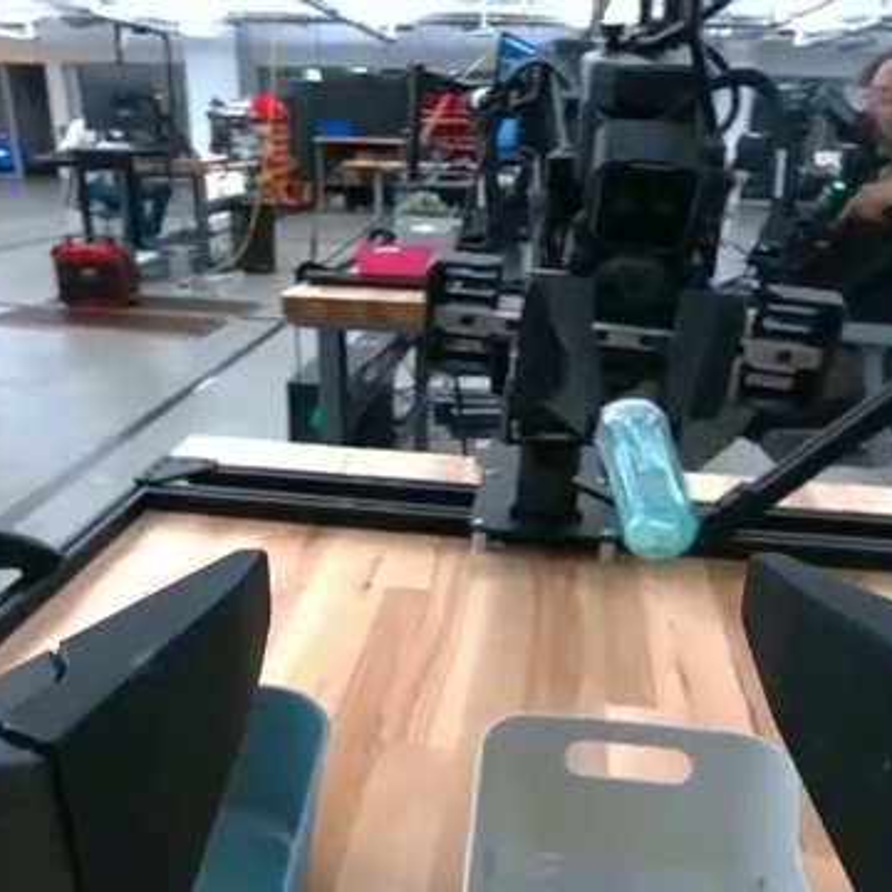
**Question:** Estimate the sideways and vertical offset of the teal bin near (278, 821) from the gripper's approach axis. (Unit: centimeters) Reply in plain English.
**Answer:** The in-plane displacement from the gripper axis to the teal bin near (278, 821) amounts to 10 centimeters left and 26 centimeters down.

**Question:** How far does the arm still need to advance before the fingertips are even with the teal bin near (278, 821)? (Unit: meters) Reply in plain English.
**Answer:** Along the gripper's pointing direction, the teal bin near (278, 821) lies ahead of the fingertips by 0.22 meters.

